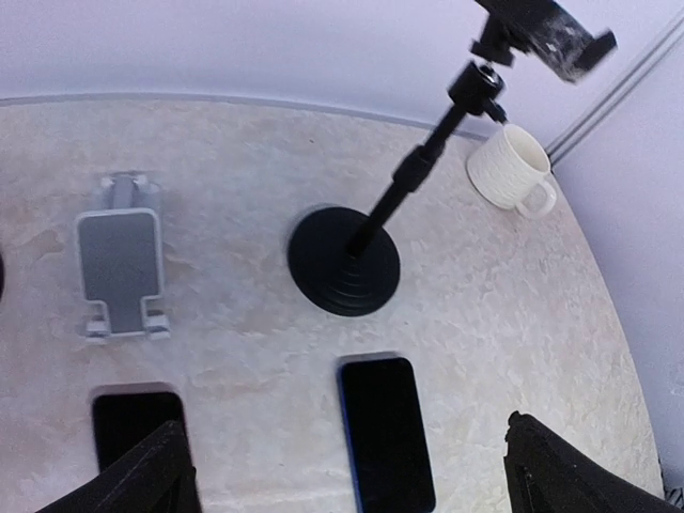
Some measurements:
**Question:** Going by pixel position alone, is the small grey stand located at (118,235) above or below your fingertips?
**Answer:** Above

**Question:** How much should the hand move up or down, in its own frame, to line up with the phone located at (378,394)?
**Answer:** Down by 151 mm

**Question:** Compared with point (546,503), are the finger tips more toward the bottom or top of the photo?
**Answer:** Top

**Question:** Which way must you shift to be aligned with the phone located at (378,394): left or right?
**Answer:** Right

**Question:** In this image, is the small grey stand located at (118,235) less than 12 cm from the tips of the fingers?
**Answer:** No

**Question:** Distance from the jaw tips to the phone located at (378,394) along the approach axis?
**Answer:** 160 mm

